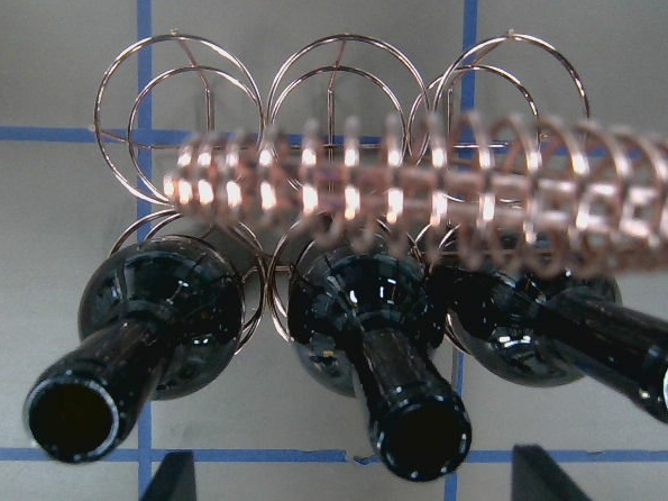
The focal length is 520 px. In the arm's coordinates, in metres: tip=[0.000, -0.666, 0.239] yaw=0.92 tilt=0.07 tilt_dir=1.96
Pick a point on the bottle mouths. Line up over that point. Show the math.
Bottle mouths: at (421, 430)
Spot straight below the gripper: (332, 391)
Offset right in the image ≈ 0.018 m
Offset up in the image ≈ 0.015 m, after correcting for the viewing angle (in raw pixels, the point is below the landing spot)
Image right, in the arm's axes = (cos(yaw), sin(yaw)) = (cos(0.92), sin(0.92)) = (0.606, 0.796)
Image up, in the arm's axes = (-sin(yaw), cos(yaw)) = (-0.796, 0.606)
Move = offset right × image right + offset up × image up = 0.018 × (0.606, 0.796) + 0.015 × (-0.796, 0.606) = (-0.001, 0.023) m
New position = tip + move = (0.000, -0.666) + (-0.001, 0.023) = (-0.001, -0.643) m
Distance to move = √((-0.001)² + 0.023²) = 0.023 m
Lined up already (within 0.02 m)? 0.023 ≥ 0.02, so no
